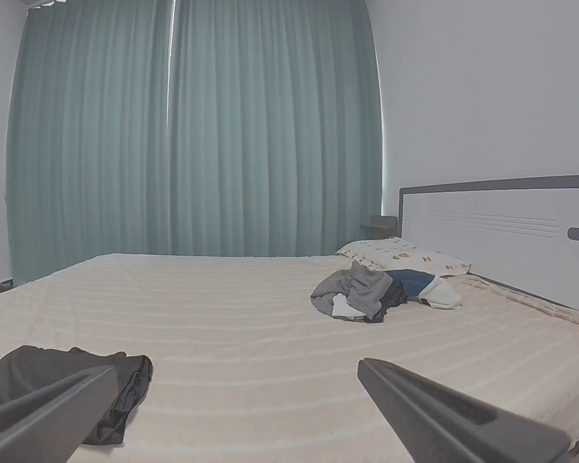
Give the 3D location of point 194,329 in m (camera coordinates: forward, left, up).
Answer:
(0.622, 0.233, -0.252)

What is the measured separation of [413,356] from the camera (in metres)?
0.553

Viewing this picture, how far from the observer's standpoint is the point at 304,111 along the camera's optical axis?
195.2 cm

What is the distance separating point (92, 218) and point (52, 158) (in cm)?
67.2

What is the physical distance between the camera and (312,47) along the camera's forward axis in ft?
6.285

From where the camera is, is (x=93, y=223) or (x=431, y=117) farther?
(x=93, y=223)

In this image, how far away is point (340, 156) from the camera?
6.702ft

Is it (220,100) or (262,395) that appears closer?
(262,395)

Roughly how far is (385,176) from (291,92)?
96.8 centimetres

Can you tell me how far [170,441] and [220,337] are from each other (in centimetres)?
32.5

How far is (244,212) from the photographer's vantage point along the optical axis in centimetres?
195.0

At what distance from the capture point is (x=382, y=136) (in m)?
2.066

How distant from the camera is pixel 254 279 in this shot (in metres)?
1.137

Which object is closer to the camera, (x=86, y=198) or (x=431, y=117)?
(x=431, y=117)

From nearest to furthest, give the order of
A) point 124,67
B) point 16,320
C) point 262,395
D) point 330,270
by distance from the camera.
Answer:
point 262,395
point 16,320
point 330,270
point 124,67

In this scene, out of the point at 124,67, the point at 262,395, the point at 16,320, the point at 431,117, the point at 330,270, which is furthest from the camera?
the point at 124,67

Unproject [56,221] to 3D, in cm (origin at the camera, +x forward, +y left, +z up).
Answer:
(167.3, 191.2, 9.0)

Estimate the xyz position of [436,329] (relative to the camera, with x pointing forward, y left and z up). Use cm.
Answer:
(68.8, -41.5, -26.3)

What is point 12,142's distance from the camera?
1.505 metres

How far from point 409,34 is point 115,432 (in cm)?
232.3

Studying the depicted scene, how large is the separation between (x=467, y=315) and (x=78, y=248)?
2475mm

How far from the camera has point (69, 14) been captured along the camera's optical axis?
58.36 inches

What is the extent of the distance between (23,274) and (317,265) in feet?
8.337
